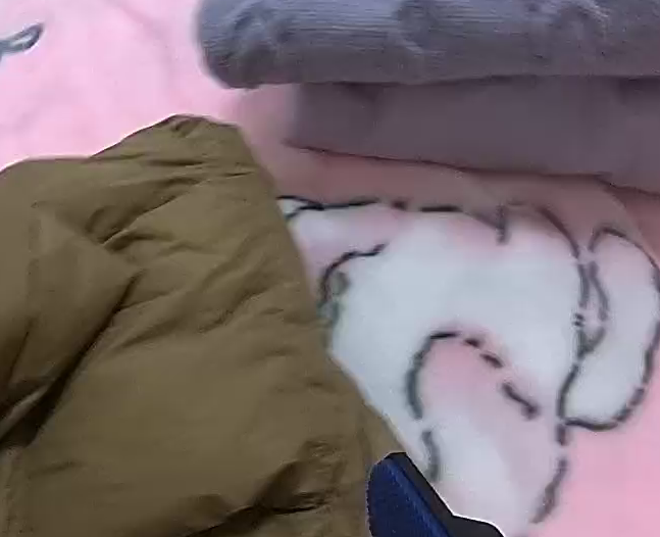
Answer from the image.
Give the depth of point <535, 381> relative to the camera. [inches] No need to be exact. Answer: Close to 11 inches.
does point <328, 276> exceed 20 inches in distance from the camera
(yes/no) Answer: No
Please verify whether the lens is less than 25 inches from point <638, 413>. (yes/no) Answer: Yes
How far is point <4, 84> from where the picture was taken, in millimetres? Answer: Roughly 499 millimetres from the viewpoint.
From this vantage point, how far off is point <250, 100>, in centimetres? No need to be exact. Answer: The camera is 43 centimetres from point <250, 100>.
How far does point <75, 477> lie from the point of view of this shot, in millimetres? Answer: I'd say 213 millimetres.
